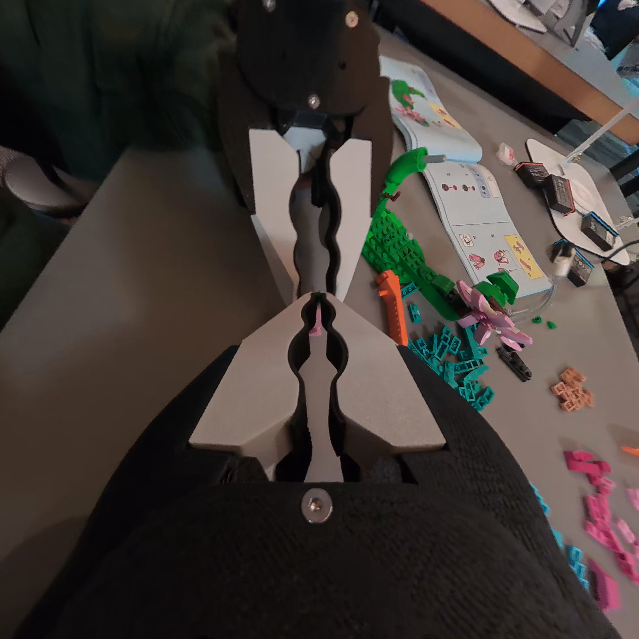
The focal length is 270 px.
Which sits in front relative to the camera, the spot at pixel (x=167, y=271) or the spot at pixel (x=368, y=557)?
The spot at pixel (x=368, y=557)
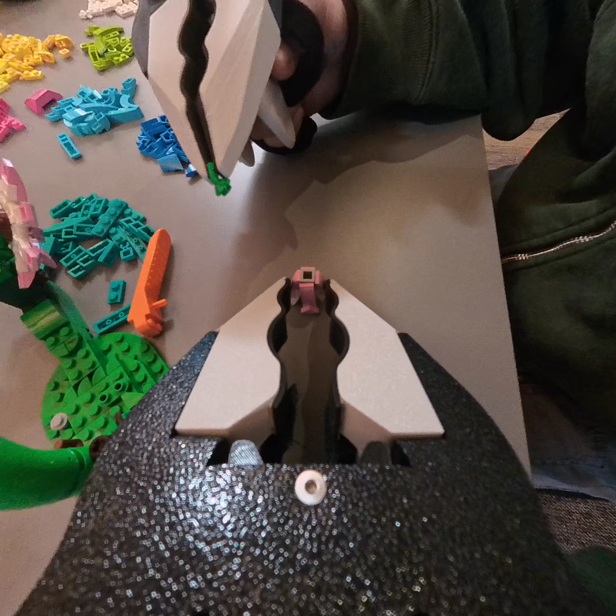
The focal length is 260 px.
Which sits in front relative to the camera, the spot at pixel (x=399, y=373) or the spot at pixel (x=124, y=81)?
The spot at pixel (x=399, y=373)
